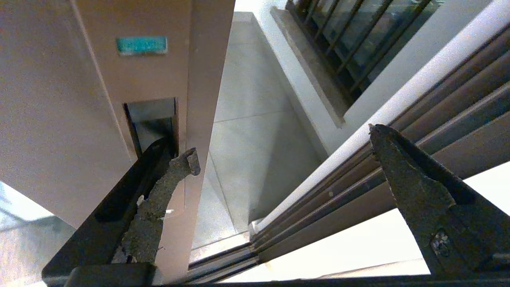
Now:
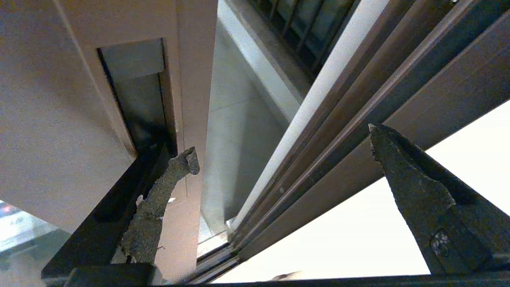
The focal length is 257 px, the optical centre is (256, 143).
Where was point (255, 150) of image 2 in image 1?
[284, 159]
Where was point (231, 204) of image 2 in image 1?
[257, 206]
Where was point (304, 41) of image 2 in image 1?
[345, 64]
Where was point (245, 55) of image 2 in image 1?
[284, 69]
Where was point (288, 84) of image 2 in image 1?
[325, 101]
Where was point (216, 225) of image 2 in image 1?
[241, 225]
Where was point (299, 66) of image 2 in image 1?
[338, 87]
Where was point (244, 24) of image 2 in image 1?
[289, 40]
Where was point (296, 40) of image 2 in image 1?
[337, 62]
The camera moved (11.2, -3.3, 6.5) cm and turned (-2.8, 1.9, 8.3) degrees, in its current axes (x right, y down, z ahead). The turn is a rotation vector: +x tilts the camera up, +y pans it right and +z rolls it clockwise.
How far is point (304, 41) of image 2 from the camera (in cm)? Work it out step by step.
Match in image 1: (345, 64)
Lens distortion: small
Without the rotation = (345, 64) rotated by (2.8, -1.9, -8.3) degrees = (324, 39)
Shift in x = 324 - 304 = 20 px
Pixels from centre = 324 - 256 = 68 px
Depth = (focal length · move right - pixels from centre · move ahead) / shift = (257 · 11.2 - 68 · 6.5) / 20 = (2878.4 - 442) / 20 = 2436.4 / 20 = 121.8 cm
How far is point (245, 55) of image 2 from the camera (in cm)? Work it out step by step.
Match in image 1: (284, 69)
Lens distortion: small
Without the rotation = (284, 69) rotated by (2.8, -1.9, -8.3) degrees = (264, 53)
Shift in x = 264 - 245 = 19 px
Pixels from centre = 264 - 256 = 8 px
Depth = (focal length · move right - pixels from centre · move ahead) / shift = (257 · 11.2 - 8 · 6.5) / 19 = (2878.4 - 52) / 19 = 2826.4 / 19 = 148.8 cm
